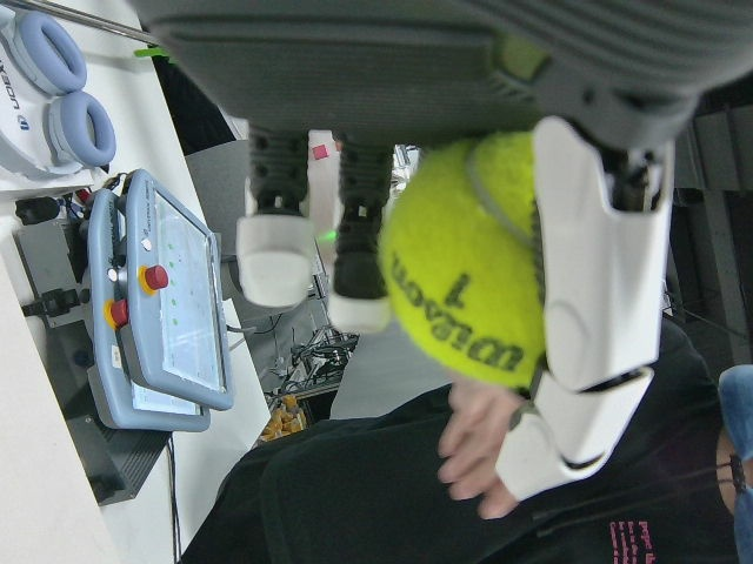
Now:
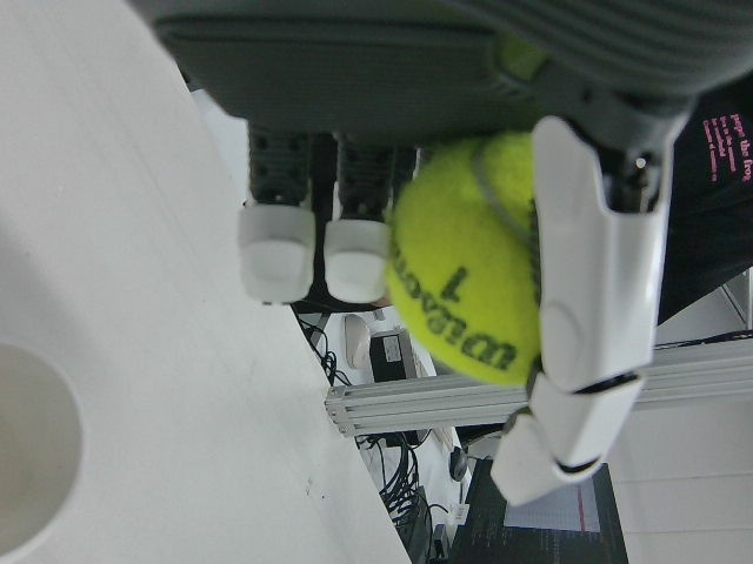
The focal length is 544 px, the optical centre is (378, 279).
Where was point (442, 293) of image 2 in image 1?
moved
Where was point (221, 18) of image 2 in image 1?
on the gripper
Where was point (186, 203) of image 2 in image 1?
out of view
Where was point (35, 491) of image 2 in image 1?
out of view
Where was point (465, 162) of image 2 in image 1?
moved
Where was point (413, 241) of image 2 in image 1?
moved
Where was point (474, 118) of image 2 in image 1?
on the gripper
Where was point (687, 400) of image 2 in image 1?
out of view
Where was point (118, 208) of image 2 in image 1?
out of view
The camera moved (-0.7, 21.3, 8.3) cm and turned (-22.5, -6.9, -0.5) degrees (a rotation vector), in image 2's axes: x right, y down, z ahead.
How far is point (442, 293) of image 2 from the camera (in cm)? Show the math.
In image 1: it moved, so can't triangulate
Depth ≈ 10.8 cm
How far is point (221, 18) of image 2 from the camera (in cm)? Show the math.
In image 1: it moves with the camera, so can't triangulate
Depth ≈ 7.6 cm
